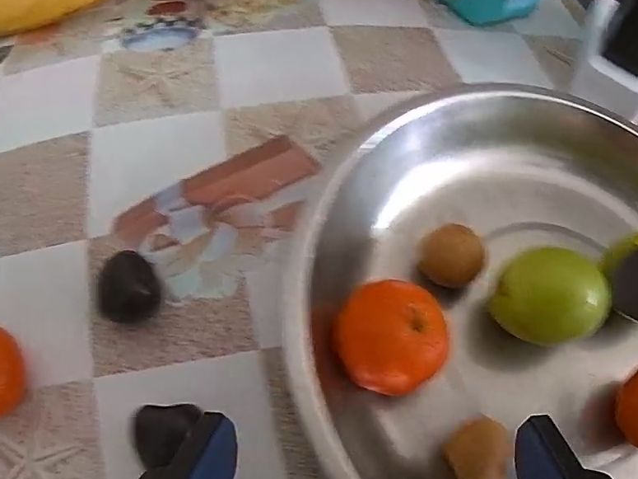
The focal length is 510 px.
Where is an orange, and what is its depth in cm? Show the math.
Position in the image: (392, 335)
Opposite edges: (362, 285), (419, 385)
Apparent size = sqrt((419 - 362)^2 + (385 - 285)^2) = 115 px
Real size ≈ 3.8 cm
Depth = focal length * real size / apparent size = 510 * 3.8 / 115 = 16.9 cm
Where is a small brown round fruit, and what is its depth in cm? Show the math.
Position in the image: (451, 257)
Opposite edges: (426, 235), (476, 275)
Apparent size = sqrt((476 - 426)^2 + (275 - 235)^2) = 64 px
Real size ≈ 2.5 cm
Depth = focal length * real size / apparent size = 510 * 2.5 / 64 = 19.9 cm
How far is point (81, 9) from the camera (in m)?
0.256
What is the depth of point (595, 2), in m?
0.304
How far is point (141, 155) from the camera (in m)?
0.212
